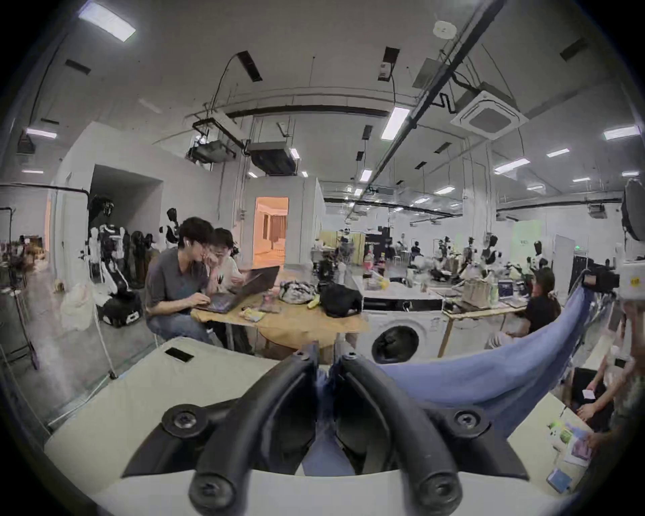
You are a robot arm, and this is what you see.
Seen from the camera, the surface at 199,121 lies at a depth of 294 centimeters.
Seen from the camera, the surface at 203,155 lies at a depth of 424 centimeters.
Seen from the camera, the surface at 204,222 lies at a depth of 100 centimeters.
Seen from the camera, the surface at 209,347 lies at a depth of 83 centimeters.
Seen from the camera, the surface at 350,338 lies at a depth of 123 centimeters.
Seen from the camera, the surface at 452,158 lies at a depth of 509 centimeters.
